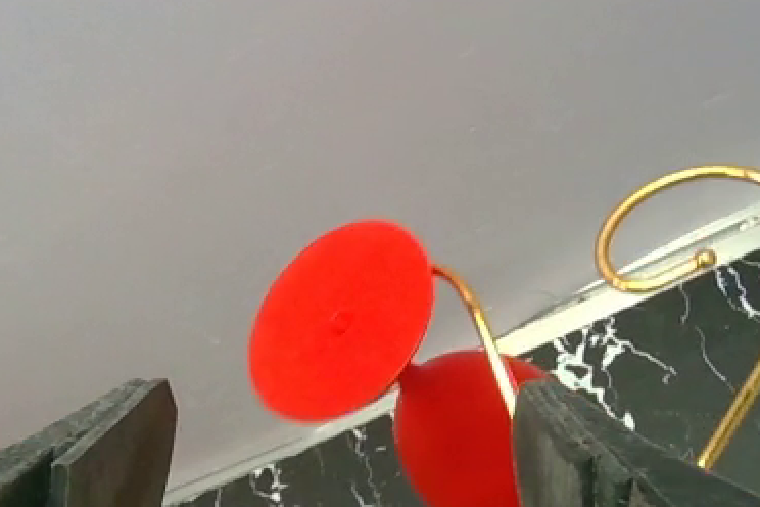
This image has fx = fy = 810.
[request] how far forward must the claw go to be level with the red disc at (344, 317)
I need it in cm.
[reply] The red disc at (344, 317) is 8.5cm ahead.
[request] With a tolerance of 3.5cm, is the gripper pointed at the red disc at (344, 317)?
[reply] no
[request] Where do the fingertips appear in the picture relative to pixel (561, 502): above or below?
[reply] The fingertips appear above pixel (561, 502) in the picture.
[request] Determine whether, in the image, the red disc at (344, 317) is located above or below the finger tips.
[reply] The red disc at (344, 317) appears above the finger tips in the image.
